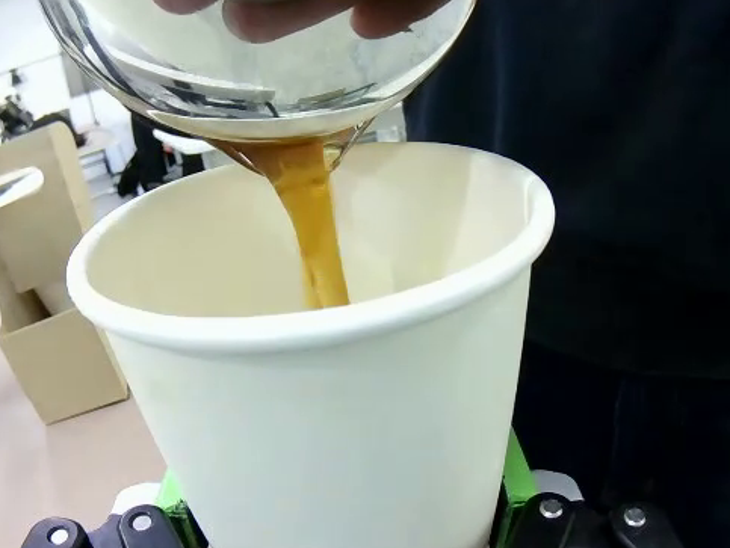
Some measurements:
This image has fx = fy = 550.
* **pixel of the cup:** 339,434
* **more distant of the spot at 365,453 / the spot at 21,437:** spot at 21,437
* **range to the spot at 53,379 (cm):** 39.1
